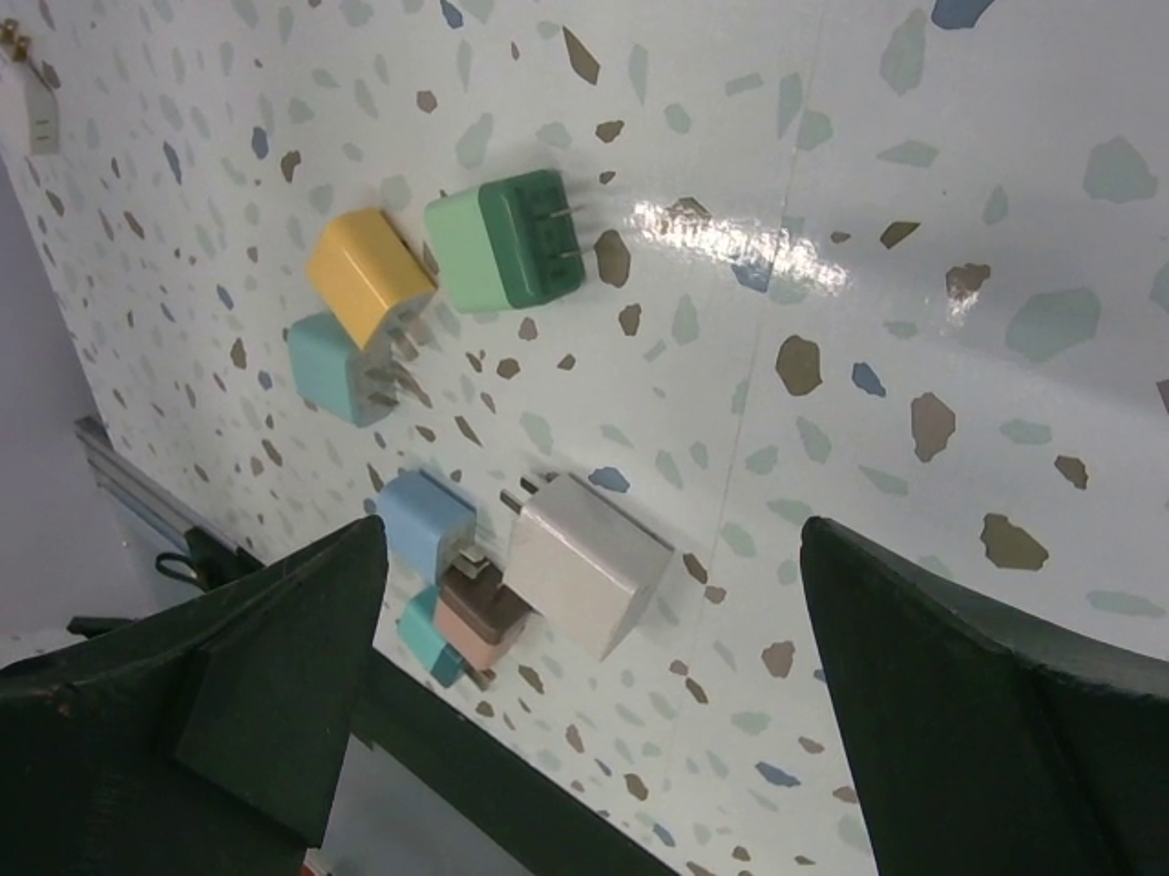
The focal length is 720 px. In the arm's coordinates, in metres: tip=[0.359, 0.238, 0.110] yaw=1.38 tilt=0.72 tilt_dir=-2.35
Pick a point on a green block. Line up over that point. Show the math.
Green block: at (501, 245)
Spot straight below the gripper: (786, 381)
Error right in the picture: about -0.089 m
Error up in the picture: about 0.034 m
Picture right, in the arm's axes = (cos(yaw), sin(yaw)) = (cos(1.38), sin(1.38)) = (0.190, 0.982)
Picture up, in the arm's axes = (-sin(yaw), cos(yaw)) = (-0.982, 0.190)
Move = error right * picture right + error up * picture up = -0.089 * (0.190, 0.982) + 0.034 * (-0.982, 0.190) = (-0.050, -0.081) m
Target = tip + move = (0.359, 0.238) + (-0.050, -0.081) = (0.309, 0.157) m
Length of the move = sqrt((-0.050)^2 + (-0.081)^2) = 0.095 m
Already lined up (within 0.02 m)? 0.095 >= 0.02, so no
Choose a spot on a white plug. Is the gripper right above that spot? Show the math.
White plug: at (587, 564)
Spot straight below the gripper: (786, 381)
Error right in the picture: about -0.059 m
Error up in the picture: about -0.082 m
Picture right, in the arm's axes = (cos(yaw), sin(yaw)) = (cos(1.38), sin(1.38)) = (0.190, 0.982)
Picture up, in the arm's axes = (-sin(yaw), cos(yaw)) = (-0.982, 0.190)
Move = error right * picture right + error up * picture up = -0.059 * (0.190, 0.982) + (-0.082) * (-0.982, 0.190) = (0.069, -0.074) m
Target = tip + move = (0.359, 0.238) + (0.069, -0.074) = (0.428, 0.164) m
Length of the move = sqrt(0.069^2 + (-0.074)^2) = 0.101 m
Lined up (within 0.02 m)? 0.101 >= 0.02, so no
